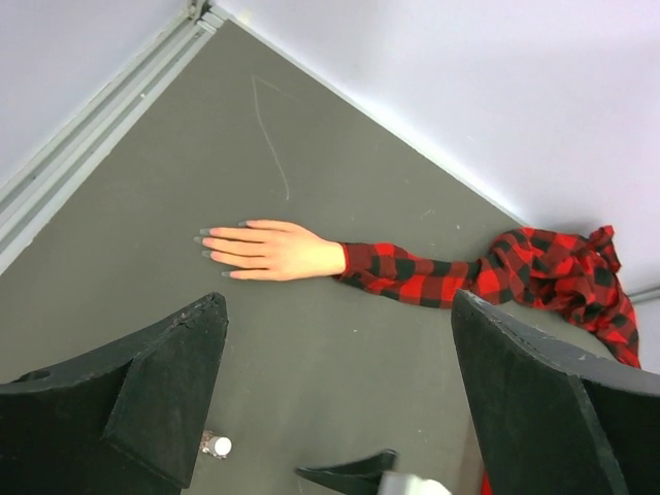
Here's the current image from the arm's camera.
spatial distance pixel x=378, y=323 to pixel x=543, y=53 (centimeters): 51
nearest to cam (pixel x=394, y=90|pixel x=216, y=447): pixel x=216, y=447
more remote of pixel x=350, y=105 and pixel x=378, y=323: pixel x=350, y=105
measured depth of pixel x=376, y=355 (centimeters): 59
